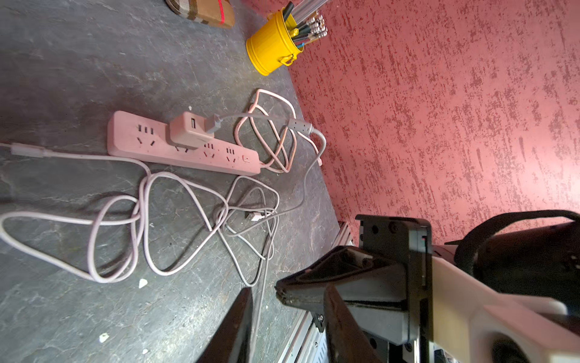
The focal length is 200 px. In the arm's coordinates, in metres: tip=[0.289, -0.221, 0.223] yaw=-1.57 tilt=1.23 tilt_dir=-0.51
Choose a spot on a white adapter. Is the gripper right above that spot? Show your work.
White adapter: pixel (188, 126)
Where the gripper would land: (115, 296)
Offset right in the image ≈ -0.008 m, ignoring height (the point only appears right of the landing spot because of the viewpoint)
Offset up in the image ≈ 0.163 m
Image right, in the arm's axes = (cos(yaw), sin(yaw)) = (cos(-1.57), sin(-1.57)) = (0.001, -1.000)
Image up, in the arm's axes = (-sin(yaw), cos(yaw)) = (1.000, 0.001)
Move = offset right × image right + offset up × image up = -0.008 × (0.001, -1.000) + 0.163 × (1.000, 0.001) = (0.163, 0.008) m
Target = tip + move = (0.289, -0.221) + (0.163, 0.008) = (0.452, -0.213) m
Distance to move = √(0.163² + 0.008²) = 0.163 m
Lined up (within 0.02 m)? 0.163 ≥ 0.02, so no
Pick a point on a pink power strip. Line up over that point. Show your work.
Pink power strip: pixel (137, 135)
Where the gripper would land: (115, 296)
Offset right in the image ≈ -0.040 m, ignoring height (the point only appears right of the landing spot because of the viewpoint)
Offset up in the image ≈ 0.151 m
Image right, in the arm's axes = (cos(yaw), sin(yaw)) = (cos(-1.57), sin(-1.57)) = (0.001, -1.000)
Image up, in the arm's axes = (-sin(yaw), cos(yaw)) = (1.000, 0.001)
Move = offset right × image right + offset up × image up = -0.040 × (0.001, -1.000) + 0.151 × (1.000, 0.001) = (0.151, 0.040) m
Target = tip + move = (0.289, -0.221) + (0.151, 0.040) = (0.440, -0.181) m
Distance to move = √(0.151² + 0.040²) = 0.156 m
Lined up before the move (within 0.02 m)? 0.156 ≥ 0.02, so no
